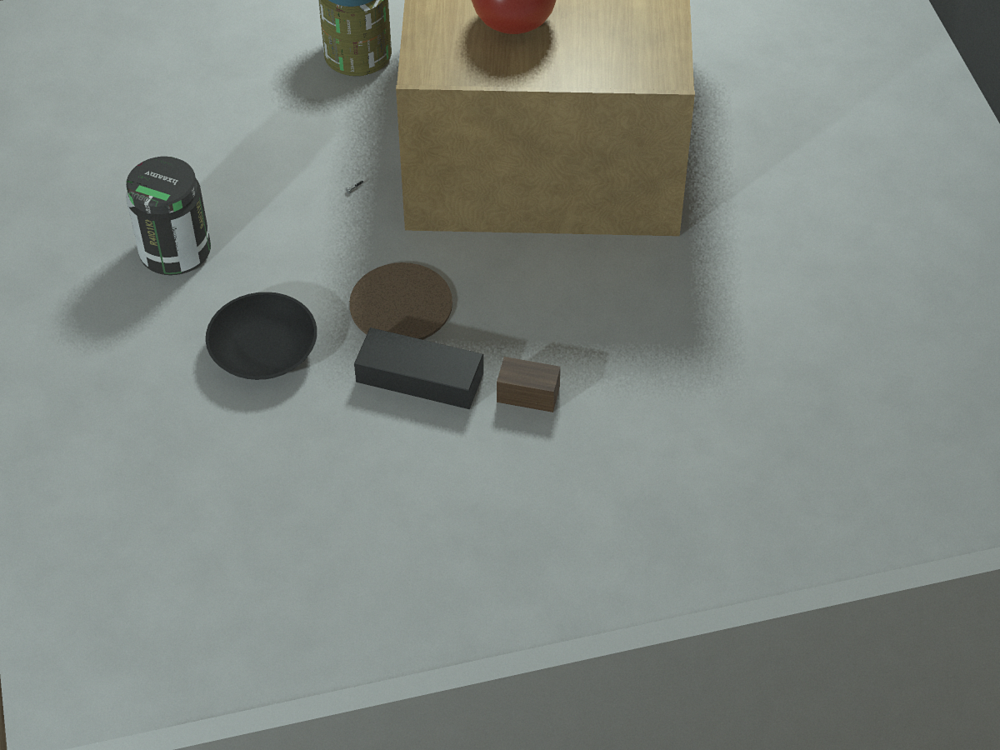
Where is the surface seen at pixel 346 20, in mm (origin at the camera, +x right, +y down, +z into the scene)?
(-164, -379, 2016)

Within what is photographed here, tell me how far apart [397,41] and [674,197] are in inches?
16.46

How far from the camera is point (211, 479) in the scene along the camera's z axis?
1.756 m

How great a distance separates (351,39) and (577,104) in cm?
35.0

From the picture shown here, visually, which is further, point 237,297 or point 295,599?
point 237,297

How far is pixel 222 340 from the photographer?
1846mm

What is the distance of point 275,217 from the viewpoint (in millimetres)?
1958

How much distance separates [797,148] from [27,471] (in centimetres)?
86.7

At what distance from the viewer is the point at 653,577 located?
1.690m

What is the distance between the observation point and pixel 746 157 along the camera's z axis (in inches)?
79.12

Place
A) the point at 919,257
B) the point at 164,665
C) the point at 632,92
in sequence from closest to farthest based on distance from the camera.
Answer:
the point at 164,665 < the point at 632,92 < the point at 919,257

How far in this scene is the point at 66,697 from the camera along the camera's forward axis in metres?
1.618

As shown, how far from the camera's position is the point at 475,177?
1.881 m

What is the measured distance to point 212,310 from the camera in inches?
74.08

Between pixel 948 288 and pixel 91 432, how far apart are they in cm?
85.7

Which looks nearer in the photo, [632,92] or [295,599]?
[295,599]

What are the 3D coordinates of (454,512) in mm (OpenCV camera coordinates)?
(-42, 126, 1733)
